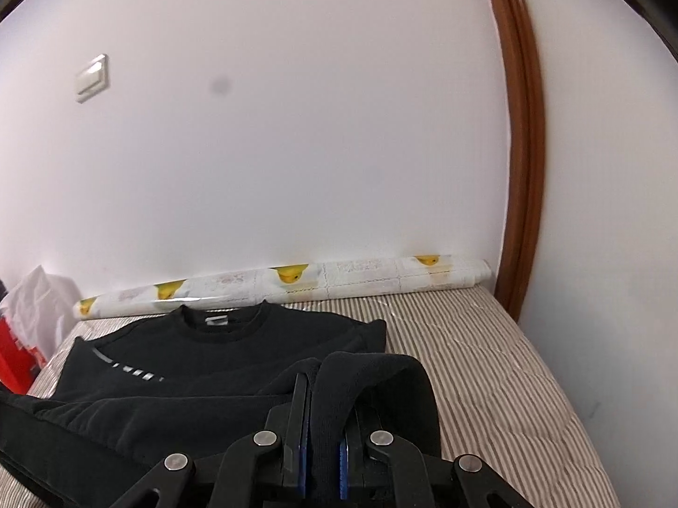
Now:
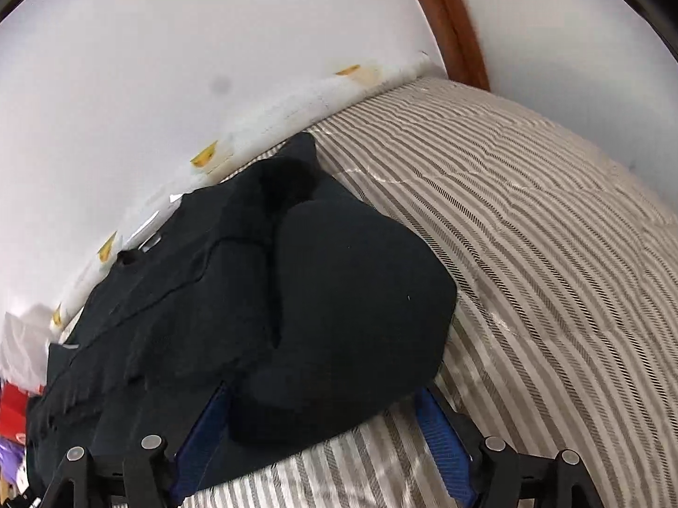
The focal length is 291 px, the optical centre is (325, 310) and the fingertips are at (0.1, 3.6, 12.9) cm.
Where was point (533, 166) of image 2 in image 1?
[514, 412]
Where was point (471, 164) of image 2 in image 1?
[478, 399]
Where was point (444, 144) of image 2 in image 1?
[468, 374]
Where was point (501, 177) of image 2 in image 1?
[491, 416]
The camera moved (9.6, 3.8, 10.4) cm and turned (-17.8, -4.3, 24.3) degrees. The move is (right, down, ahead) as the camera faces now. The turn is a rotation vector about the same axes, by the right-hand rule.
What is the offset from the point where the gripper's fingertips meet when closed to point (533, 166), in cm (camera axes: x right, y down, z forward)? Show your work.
Match in image 1: (514, 412)
Lens distortion: too large to triangulate
Estimated depth: about 15.3 cm
Right of the camera: about 15.3 cm
Down from the camera: about -10.6 cm
From the fingertips = (right, down, depth) - fingertips = (15.3, -10.6, 15.3) - (0.1, 3.6, 12.9) = (15.2, -14.2, 2.4) cm
Would the fingertips close on that exact spot? no
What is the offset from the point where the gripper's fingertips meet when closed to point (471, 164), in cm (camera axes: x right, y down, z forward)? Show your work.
Match in image 1: (478, 399)
Lens distortion: too large to triangulate
Estimated depth: about 17.9 cm
Right of the camera: about 11.1 cm
Down from the camera: about -11.0 cm
From the fingertips = (right, down, depth) - fingertips = (11.1, -11.0, 17.9) - (0.1, 3.6, 12.9) = (11.0, -14.6, 5.0) cm
Would the fingertips close on that exact spot? no
